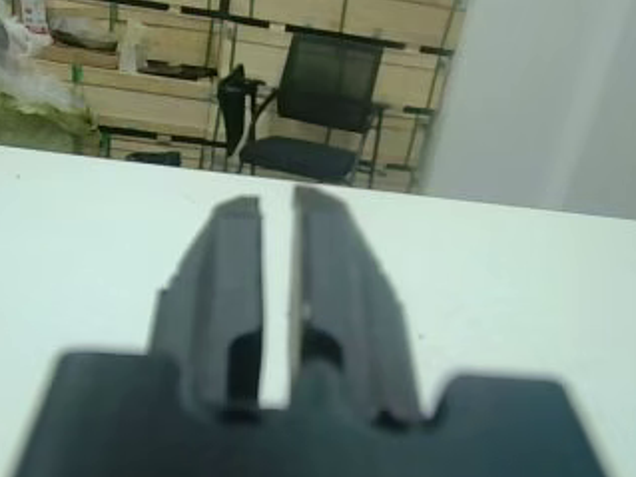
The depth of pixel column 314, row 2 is 298.9 cm.
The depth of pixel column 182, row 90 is 281.1 cm.
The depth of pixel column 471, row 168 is 301.1 cm.
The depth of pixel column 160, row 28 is 307.2 cm.
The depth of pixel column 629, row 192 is 296.7 cm.
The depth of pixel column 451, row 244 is 58.4 cm.
